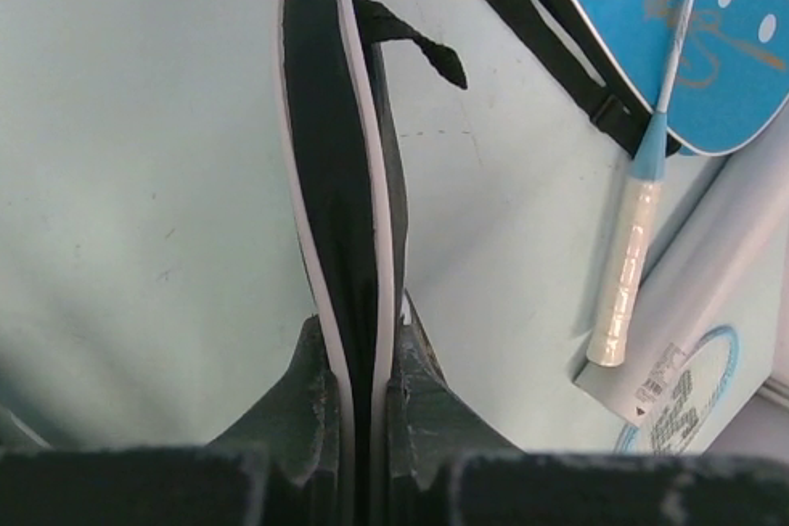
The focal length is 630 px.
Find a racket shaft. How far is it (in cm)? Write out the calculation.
Position in the image: (633, 230)
Endpoints: (602, 364), (644, 180)
Size in the image = √((644 - 602)² + (364 - 180)²) = 189 px
Real size ≈ 15.6 cm
Distance from the camera = focal length × real size / size in the image = 630 × 15.6 / 189 = 52.0 cm
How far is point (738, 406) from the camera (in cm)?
90.0
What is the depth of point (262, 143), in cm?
29.0
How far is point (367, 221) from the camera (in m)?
0.115
